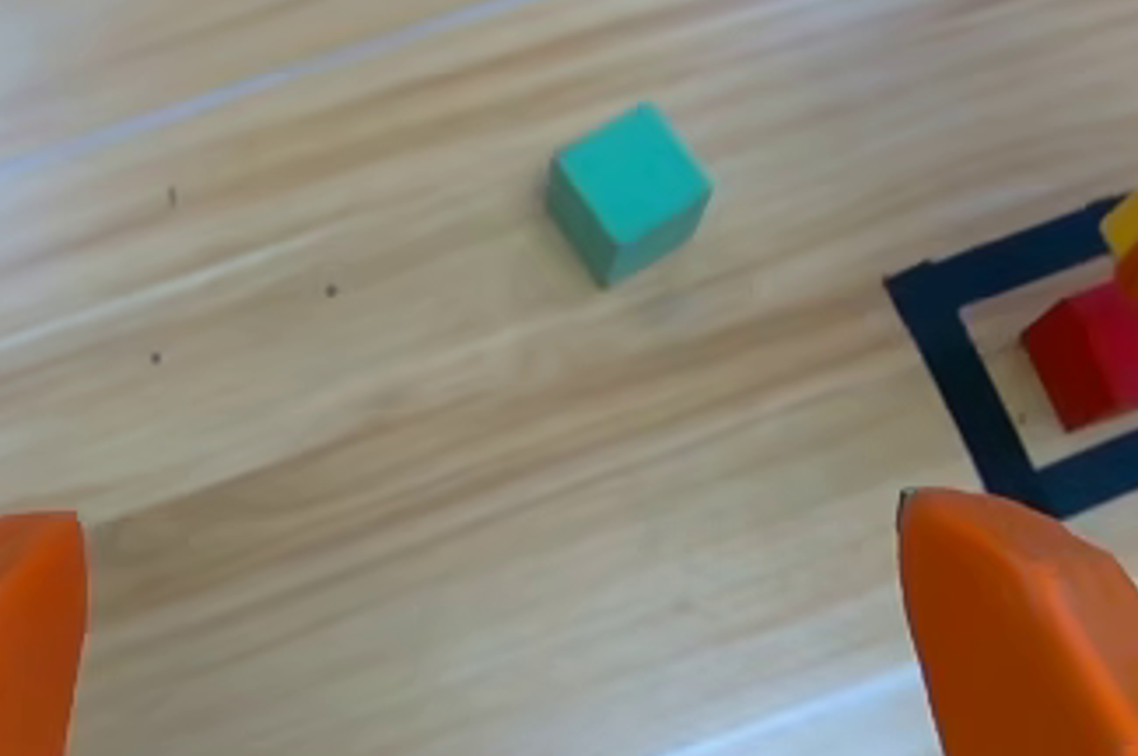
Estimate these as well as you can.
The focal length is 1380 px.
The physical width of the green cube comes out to 5.2 centimeters.
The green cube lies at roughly 46.2 centimeters from the camera.
